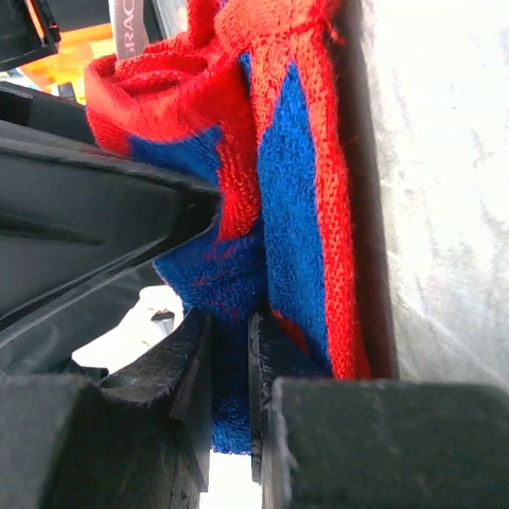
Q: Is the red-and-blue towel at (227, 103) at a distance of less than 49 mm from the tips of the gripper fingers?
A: no
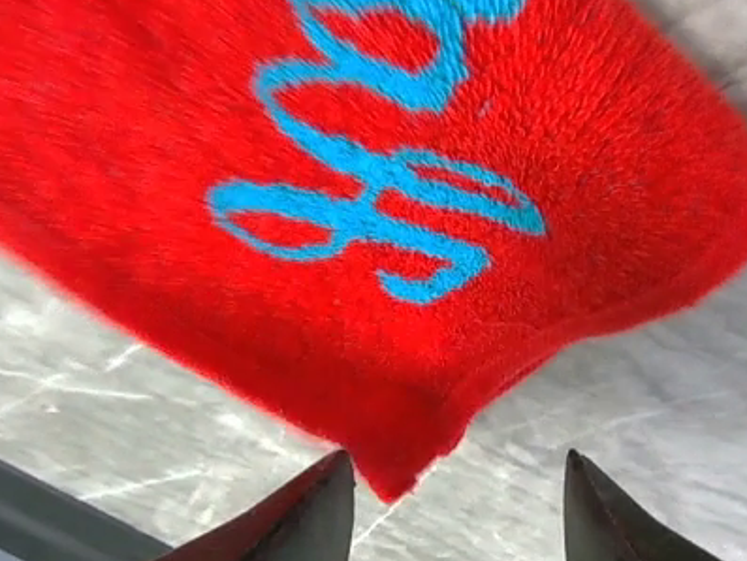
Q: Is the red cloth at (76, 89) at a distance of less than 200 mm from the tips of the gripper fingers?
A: yes
